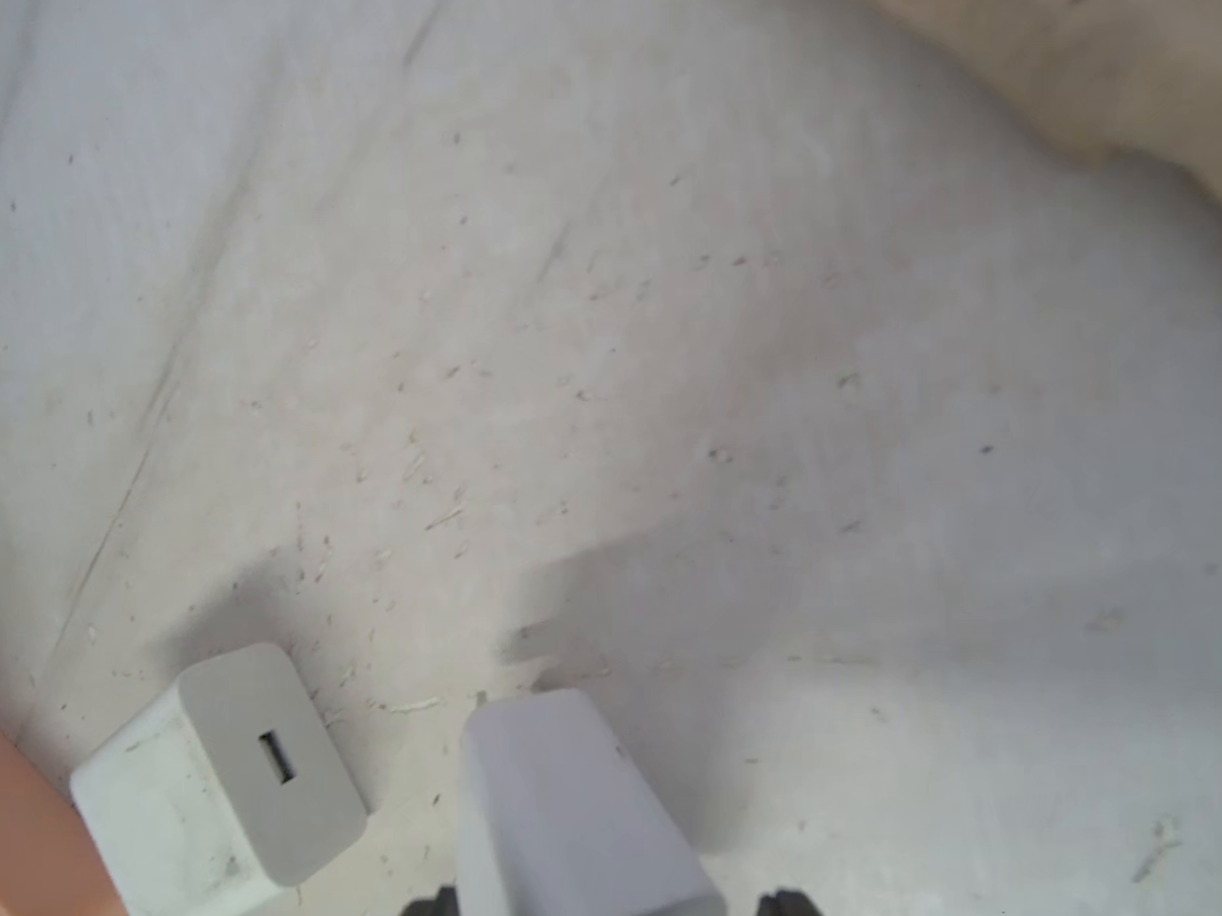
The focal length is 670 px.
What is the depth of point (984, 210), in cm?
10.7
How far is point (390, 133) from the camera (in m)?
0.147
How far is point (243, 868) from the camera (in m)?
0.154
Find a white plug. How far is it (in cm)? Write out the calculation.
Position in the image: (219, 799)
Endpoints: (100, 854), (326, 730)
Size in pixels = √((326 − 100)² + (854 − 730)²) = 258 px
Physical size ≈ 6.4 cm
Depth = focal length × physical size / size in pixels = 670 × 6.4 / 258 = 16.6 cm
